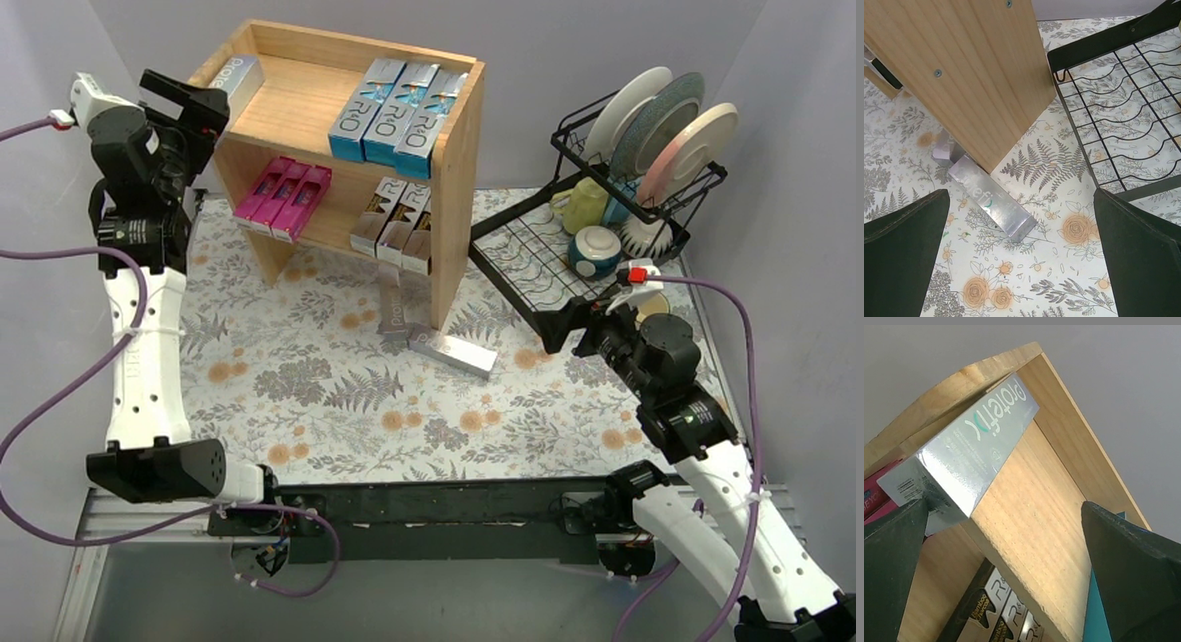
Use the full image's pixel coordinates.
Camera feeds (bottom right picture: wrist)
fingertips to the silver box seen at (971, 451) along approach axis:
0.035 m
